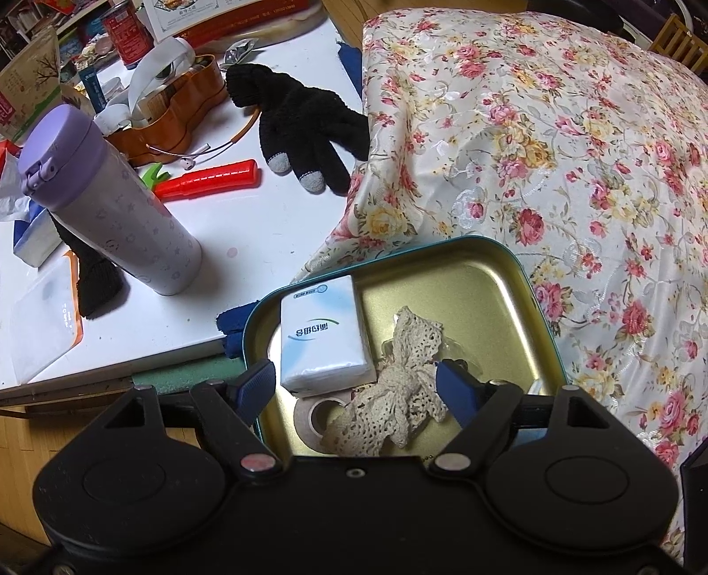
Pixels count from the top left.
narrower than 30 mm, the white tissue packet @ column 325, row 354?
no
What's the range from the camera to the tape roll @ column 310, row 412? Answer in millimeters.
193
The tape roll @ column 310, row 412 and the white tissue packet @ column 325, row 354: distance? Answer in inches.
1.7
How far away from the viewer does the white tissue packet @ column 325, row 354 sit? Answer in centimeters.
17.9
